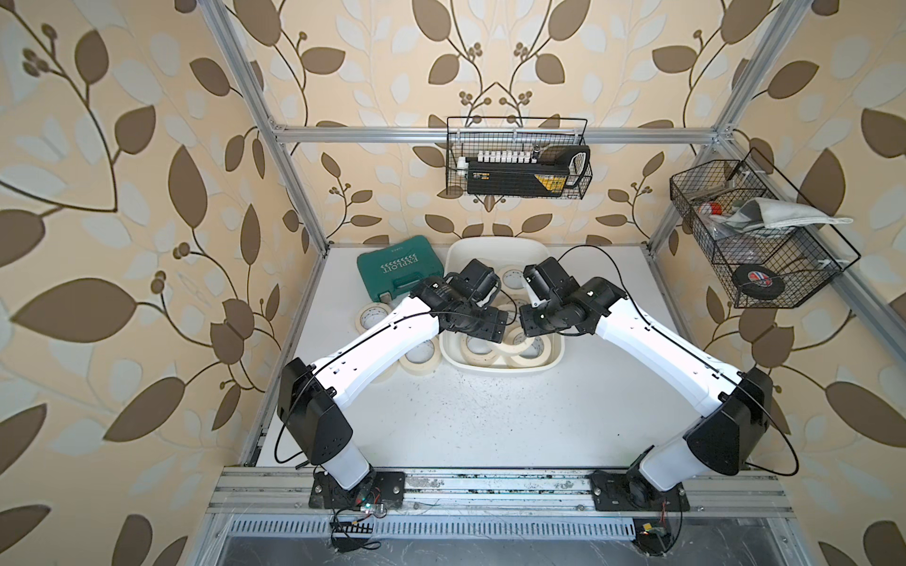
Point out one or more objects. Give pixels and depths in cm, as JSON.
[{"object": "green tool case", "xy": [381, 271], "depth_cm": 110.6}, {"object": "black yellow box", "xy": [558, 170], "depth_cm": 84.9}]
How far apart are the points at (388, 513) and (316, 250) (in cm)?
88.3
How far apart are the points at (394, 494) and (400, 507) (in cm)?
3.0
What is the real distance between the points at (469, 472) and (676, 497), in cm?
44.4
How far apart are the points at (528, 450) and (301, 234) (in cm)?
95.0
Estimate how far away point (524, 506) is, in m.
0.74
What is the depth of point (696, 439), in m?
0.46
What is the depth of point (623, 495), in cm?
74.3
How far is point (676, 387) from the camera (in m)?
0.47
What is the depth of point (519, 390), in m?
0.90
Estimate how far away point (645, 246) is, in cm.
125.9
